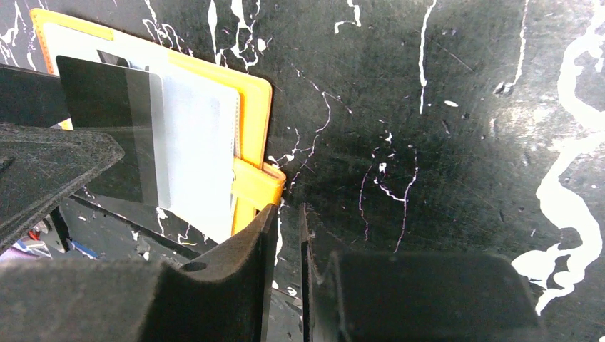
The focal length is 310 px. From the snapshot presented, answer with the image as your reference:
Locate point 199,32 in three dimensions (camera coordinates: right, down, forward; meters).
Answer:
(-0.048, -0.066, 0.143)

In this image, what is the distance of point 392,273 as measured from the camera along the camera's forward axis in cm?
3.3

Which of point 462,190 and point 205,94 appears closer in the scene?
point 462,190

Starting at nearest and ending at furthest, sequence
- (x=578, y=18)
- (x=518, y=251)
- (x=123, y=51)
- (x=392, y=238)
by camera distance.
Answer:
(x=578, y=18), (x=518, y=251), (x=392, y=238), (x=123, y=51)

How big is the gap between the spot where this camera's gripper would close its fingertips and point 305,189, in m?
0.014

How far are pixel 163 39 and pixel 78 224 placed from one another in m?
0.247

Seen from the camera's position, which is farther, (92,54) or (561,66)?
(92,54)

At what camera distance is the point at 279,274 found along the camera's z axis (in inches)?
7.54

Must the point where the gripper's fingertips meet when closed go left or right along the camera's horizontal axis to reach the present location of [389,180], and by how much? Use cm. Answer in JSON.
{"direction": "right", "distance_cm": 4.4}

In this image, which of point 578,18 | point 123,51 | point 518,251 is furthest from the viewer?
point 123,51

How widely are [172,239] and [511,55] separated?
0.750 ft

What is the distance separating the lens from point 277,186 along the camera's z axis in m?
0.152

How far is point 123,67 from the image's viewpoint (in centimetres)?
15.9

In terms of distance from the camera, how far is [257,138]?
148 millimetres

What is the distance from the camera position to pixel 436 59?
0.105 metres

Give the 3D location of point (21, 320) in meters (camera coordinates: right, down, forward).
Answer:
(-0.028, 0.014, 0.030)

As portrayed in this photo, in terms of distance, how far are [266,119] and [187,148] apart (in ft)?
0.182

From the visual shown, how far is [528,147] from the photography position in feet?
0.339

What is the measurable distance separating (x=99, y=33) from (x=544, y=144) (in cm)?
21.6

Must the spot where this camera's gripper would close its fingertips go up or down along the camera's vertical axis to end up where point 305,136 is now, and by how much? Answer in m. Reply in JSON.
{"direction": "up", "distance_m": 0.035}

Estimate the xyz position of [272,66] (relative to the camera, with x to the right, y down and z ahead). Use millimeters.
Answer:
(-13, -47, 134)

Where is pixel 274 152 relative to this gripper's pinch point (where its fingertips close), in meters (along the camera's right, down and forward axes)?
(-0.006, -0.028, 0.004)

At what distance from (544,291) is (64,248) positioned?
1.358 feet

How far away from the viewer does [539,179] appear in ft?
0.347

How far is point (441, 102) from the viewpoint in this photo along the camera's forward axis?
0.110 m

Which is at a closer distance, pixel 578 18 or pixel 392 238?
pixel 578 18

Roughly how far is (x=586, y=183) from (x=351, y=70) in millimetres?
88
